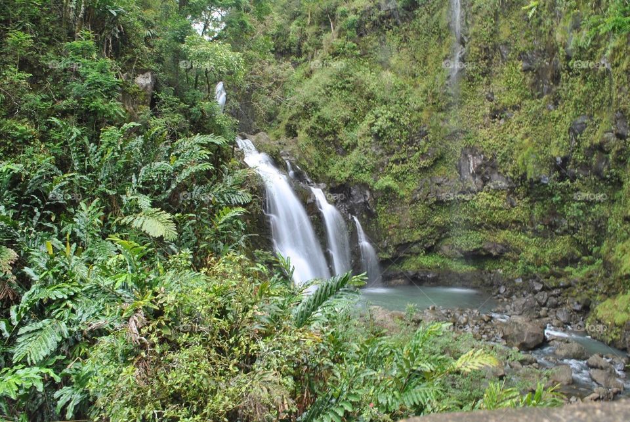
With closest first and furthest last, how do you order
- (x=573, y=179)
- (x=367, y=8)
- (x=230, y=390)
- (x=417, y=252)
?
1. (x=230, y=390)
2. (x=573, y=179)
3. (x=417, y=252)
4. (x=367, y=8)

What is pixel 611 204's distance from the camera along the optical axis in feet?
37.2

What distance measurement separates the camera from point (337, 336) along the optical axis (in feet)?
11.5

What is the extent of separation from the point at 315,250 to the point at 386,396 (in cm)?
943

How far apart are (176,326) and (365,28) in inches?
708

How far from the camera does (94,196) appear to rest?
550cm

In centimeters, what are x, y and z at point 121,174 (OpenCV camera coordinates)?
(-279, -52, 577)

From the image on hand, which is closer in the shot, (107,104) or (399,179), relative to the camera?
(107,104)

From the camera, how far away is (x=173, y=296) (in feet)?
9.74

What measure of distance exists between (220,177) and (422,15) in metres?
13.9

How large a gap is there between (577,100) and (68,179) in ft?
43.5

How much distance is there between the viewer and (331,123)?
1619 cm

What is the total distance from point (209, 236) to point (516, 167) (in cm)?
1161

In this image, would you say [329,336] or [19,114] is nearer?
[329,336]

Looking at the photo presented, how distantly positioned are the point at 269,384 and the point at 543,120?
13.6 m

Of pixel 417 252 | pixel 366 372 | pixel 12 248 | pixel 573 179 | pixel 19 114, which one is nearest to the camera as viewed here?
pixel 366 372

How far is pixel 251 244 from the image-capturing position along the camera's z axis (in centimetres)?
817

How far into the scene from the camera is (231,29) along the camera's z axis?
1055cm

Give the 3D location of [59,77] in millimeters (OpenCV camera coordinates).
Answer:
(-4034, -2097, 6320)

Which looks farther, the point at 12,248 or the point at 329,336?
the point at 12,248

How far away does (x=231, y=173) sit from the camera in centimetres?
760

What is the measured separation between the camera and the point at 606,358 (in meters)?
8.27

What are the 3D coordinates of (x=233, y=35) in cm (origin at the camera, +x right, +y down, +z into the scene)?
(-222, -475, 1087)
